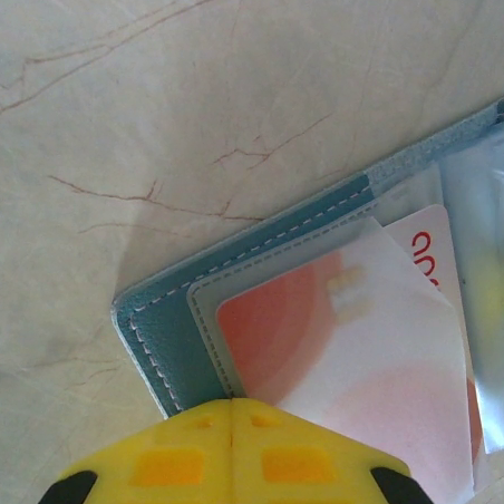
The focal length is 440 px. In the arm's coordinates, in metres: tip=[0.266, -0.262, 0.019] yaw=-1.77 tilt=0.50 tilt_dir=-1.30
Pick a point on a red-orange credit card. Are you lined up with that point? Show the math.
Red-orange credit card: pixel (323, 345)
Spot straight below the gripper: (224, 413)
Gap right in the picture ~ 0.018 m
Gap up in the picture ~ 0.016 m
Picture right, in the arm's axes = (cos(yaw), sin(yaw)) = (cos(-1.77), sin(-1.77)) = (-0.198, -0.980)
Picture up, in the arm's axes = (-sin(yaw), cos(yaw)) = (0.980, -0.198)
Move = gap right * picture right + gap up * picture up = 0.018 * (-0.198, -0.980) + 0.016 * (0.980, -0.198) = (0.012, -0.021) m
New position = tip + move = (0.266, -0.262) + (0.012, -0.021) = (0.278, -0.283) m
Length of the move = sqrt(0.012**2 + (-0.021)**2) = 0.024 m
Lined up (within 0.02 m)? 0.024 >= 0.02, so no
